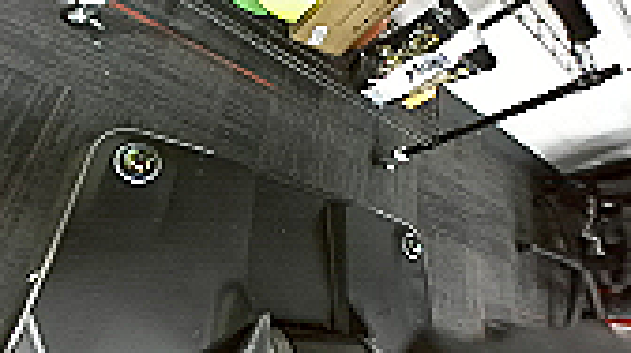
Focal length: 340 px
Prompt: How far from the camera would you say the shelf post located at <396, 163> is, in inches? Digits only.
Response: 43.1

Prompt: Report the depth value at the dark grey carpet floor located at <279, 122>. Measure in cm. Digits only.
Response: 94.8

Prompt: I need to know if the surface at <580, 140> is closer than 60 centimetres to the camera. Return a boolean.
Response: False

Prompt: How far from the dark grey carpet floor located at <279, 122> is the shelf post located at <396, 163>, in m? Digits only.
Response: 0.407

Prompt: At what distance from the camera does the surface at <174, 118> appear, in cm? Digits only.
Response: 77.4

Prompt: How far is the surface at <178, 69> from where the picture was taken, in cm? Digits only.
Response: 80.6

